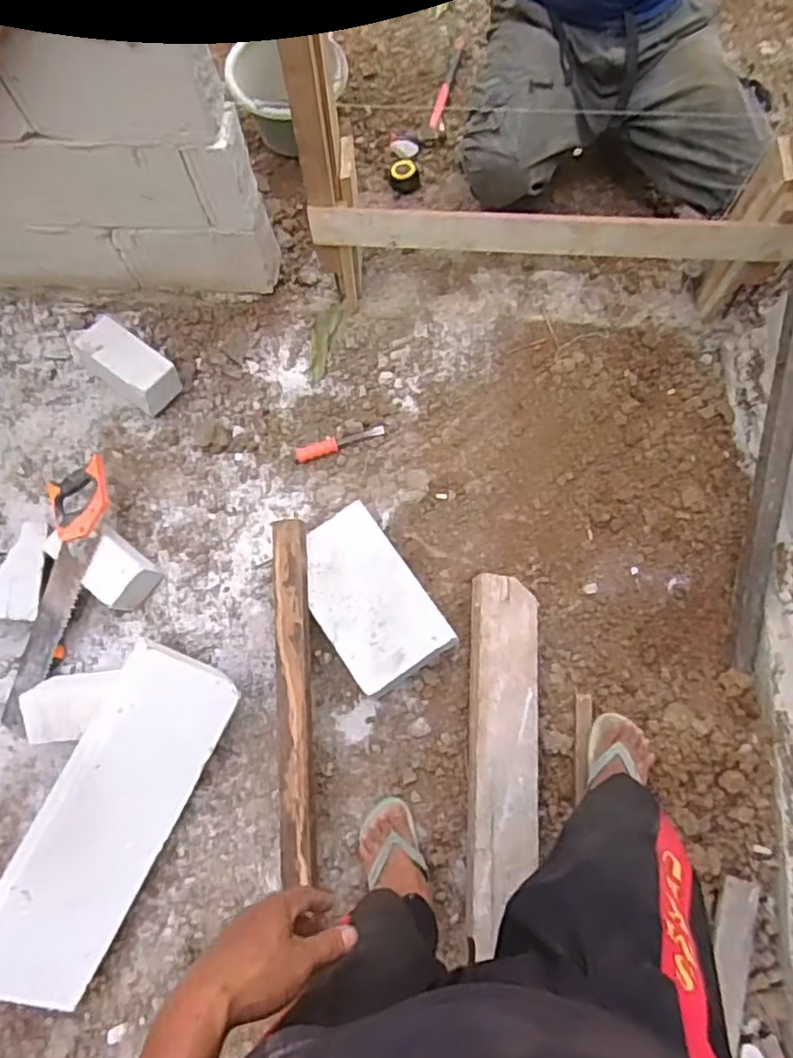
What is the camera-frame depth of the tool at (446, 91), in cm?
157.9
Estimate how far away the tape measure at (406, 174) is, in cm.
153.9
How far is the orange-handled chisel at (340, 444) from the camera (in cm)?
143.6
